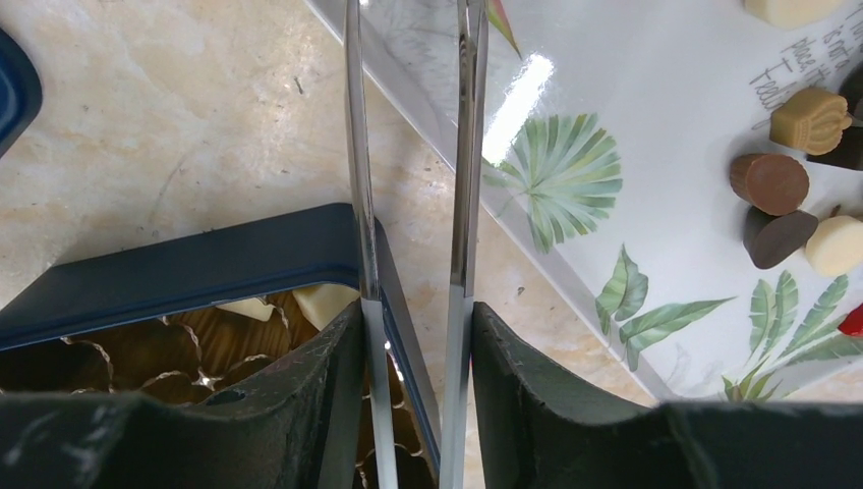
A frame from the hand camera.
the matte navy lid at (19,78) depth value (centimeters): 16.7
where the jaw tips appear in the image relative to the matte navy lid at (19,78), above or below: below
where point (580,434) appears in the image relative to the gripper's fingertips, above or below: below
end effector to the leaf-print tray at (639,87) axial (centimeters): 9.4
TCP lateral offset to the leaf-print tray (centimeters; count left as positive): -9.4
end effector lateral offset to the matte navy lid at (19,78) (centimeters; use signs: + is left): 15.3
